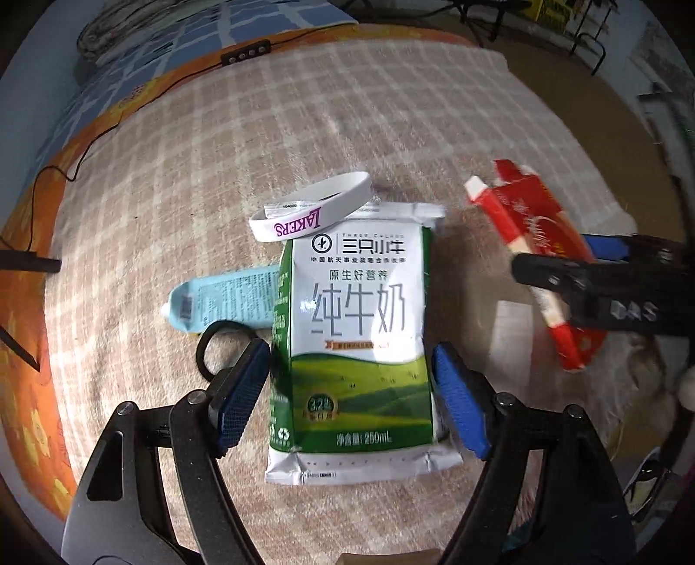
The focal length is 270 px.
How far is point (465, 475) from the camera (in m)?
0.12
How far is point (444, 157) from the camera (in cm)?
18.6
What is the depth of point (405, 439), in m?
0.10
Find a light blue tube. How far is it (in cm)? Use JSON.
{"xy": [226, 300], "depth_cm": 13.8}
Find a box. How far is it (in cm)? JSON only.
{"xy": [534, 243], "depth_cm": 13.7}
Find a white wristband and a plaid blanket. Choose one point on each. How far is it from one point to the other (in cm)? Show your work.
White wristband: at (308, 213), depth ≈ 11.9 cm
Plaid blanket: at (304, 130), depth ≈ 19.0 cm
Difference in the image plane ≈ 8.9 cm
Depth difference = 19.0 - 11.9 = 7.1 cm
Total distance = √(difference in the image plane² + depth difference²) = √(8.9² + 7.1²) = 11.4 cm
